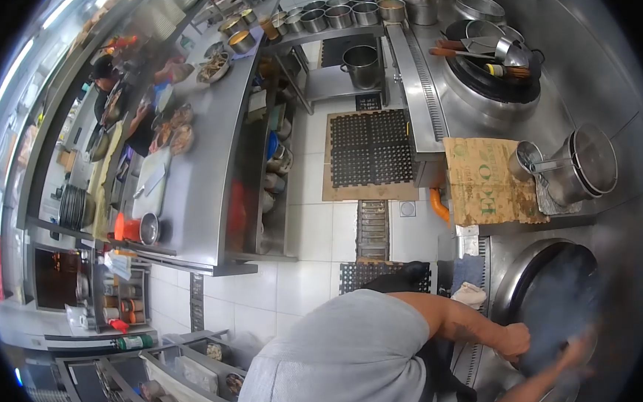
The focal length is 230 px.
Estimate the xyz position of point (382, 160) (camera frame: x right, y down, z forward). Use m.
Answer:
(0.434, -0.290, 1.559)

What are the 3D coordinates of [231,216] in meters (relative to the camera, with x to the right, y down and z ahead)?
(-0.493, 0.082, 1.169)

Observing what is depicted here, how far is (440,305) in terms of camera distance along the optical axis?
30.4cm

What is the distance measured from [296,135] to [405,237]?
1103 millimetres

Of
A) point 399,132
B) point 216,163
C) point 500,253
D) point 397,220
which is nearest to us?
point 500,253

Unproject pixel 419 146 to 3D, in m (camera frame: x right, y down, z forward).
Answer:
(0.343, -0.195, 0.726)

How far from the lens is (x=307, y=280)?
1.507 metres

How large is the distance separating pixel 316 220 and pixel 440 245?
0.864 metres

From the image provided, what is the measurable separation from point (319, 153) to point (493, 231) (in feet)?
4.410

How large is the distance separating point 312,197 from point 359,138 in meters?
0.576

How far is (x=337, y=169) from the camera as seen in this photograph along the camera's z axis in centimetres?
163.3

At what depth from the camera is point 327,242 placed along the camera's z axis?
4.975 ft

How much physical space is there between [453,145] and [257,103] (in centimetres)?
119.0

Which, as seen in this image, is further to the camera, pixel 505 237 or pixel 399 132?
pixel 399 132

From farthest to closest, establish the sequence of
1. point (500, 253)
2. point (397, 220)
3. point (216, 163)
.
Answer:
point (397, 220) > point (216, 163) > point (500, 253)

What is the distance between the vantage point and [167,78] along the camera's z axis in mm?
1010

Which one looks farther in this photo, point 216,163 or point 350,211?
point 350,211

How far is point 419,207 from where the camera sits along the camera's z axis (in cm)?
139.0

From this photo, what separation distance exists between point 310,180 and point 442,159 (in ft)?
3.436

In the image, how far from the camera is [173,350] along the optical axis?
111.5 centimetres

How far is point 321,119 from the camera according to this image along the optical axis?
1790mm

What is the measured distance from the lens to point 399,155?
154.1 cm

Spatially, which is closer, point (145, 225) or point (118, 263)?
point (145, 225)
